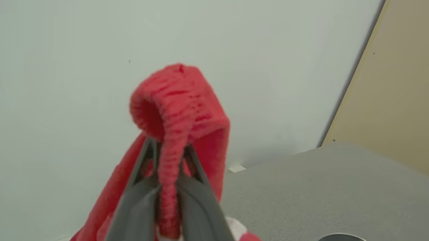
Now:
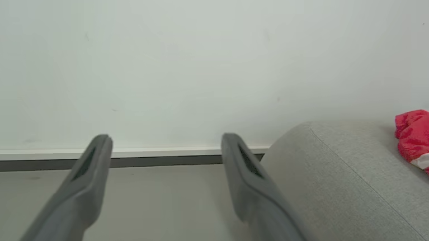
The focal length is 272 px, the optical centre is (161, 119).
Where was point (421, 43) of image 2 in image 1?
[262, 101]
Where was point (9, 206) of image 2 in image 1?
out of view
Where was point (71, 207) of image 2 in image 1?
on the gripper
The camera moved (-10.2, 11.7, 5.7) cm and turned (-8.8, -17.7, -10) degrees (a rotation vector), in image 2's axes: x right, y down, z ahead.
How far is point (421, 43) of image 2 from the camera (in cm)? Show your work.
Match in image 1: (262, 101)
Lens distortion: too large to triangulate
Depth by eye ≈ 83.6 cm
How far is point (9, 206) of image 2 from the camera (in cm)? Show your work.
Match in image 1: out of view, so can't triangulate
Depth by eye ≈ 63.1 cm
